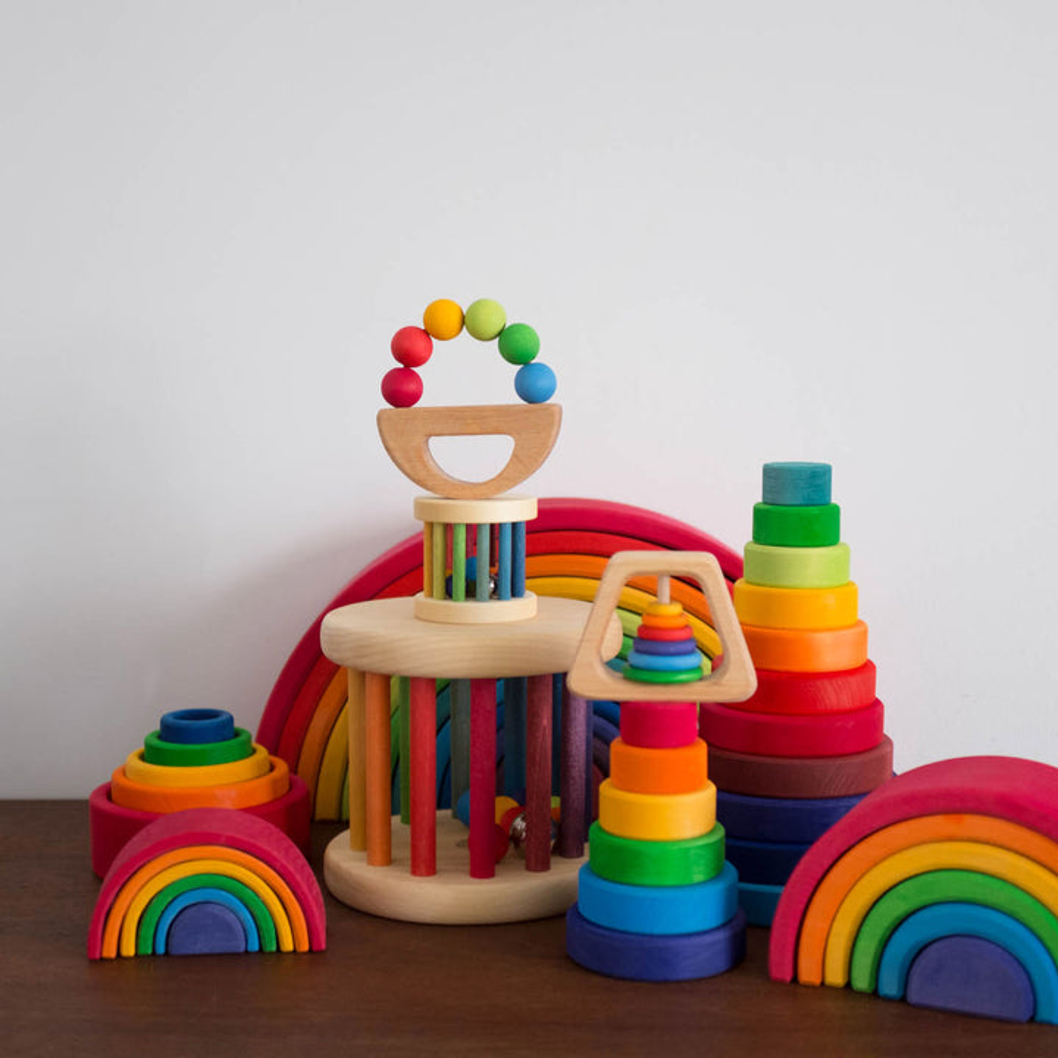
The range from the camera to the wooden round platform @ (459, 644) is 4 feet.
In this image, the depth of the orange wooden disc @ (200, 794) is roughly 5 feet.
